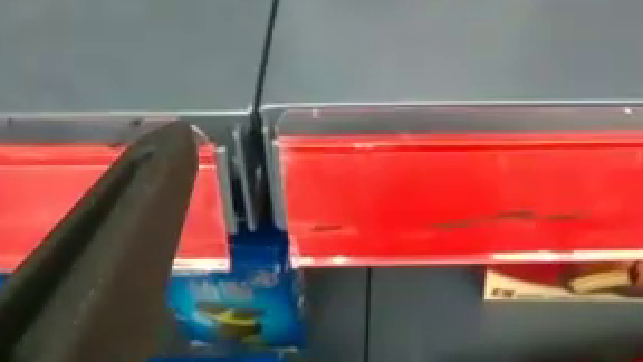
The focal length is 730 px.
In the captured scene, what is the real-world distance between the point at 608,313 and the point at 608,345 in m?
0.028

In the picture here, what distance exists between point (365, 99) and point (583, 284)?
423mm

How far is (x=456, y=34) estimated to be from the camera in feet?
0.735

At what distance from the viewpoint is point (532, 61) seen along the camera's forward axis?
0.697ft

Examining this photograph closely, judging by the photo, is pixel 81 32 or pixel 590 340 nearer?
pixel 81 32

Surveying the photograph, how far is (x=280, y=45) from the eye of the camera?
0.232 meters

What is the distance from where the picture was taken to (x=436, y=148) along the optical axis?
0.201 m

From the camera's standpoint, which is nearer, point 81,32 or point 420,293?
point 81,32

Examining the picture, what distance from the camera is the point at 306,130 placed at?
8.04 inches

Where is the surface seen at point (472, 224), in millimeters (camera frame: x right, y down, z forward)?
(45, 13, 210)

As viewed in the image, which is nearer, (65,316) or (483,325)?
(65,316)

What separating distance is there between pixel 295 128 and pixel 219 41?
52 mm

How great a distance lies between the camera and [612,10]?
0.223m

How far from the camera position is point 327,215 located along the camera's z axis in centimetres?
21.5

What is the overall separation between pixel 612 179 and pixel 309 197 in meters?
0.087

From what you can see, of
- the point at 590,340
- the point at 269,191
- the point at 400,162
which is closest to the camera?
the point at 400,162

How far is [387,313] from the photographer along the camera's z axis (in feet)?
2.005

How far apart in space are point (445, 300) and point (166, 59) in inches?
16.87

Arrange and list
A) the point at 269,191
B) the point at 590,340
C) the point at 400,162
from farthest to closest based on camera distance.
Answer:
the point at 590,340 > the point at 269,191 > the point at 400,162

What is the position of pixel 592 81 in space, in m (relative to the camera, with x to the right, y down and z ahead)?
(0.079, -0.029, 0.204)

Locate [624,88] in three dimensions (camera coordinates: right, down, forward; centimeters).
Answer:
(8.7, -2.7, 20.0)

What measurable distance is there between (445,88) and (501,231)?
4.5cm

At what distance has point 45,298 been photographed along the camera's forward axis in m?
0.091
